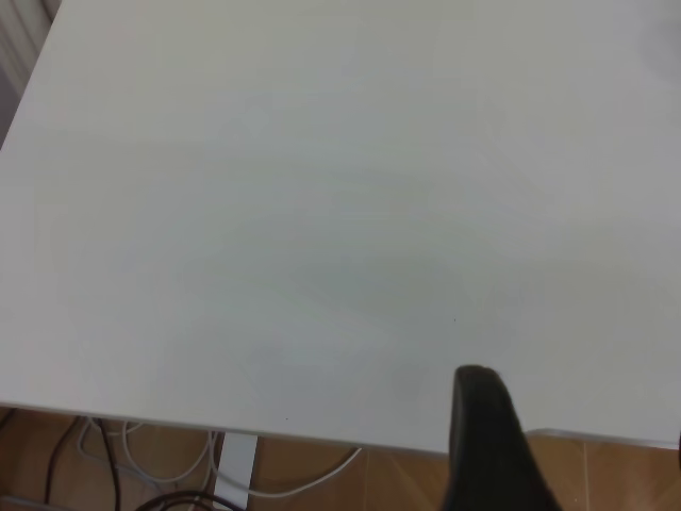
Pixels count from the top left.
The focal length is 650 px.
Input: How far away does pixel (320,80) sit from the point where this was shot?
Output: Estimated at 58.8 cm.
Input: Tell which is farther away: pixel (155,99) or pixel (51,347).
Output: Pixel (155,99), it's more distant.
Input: Estimate how far from the lens pixel (434,277) is.
Output: 51.0 cm from the camera.
Input: Can you tell how far pixel (20,286) is from the camera?
Output: That's 49.4 cm.
Input: What's the spatial distance between pixel (51,347) and pixel (20,286)?
Output: I get 5.7 cm.
Input: Range to pixel (410,118)?
Output: The camera is 57.4 cm from pixel (410,118).
Input: Find the distance between pixel (233,340) and the camera.
Output: About 48.2 cm from the camera.
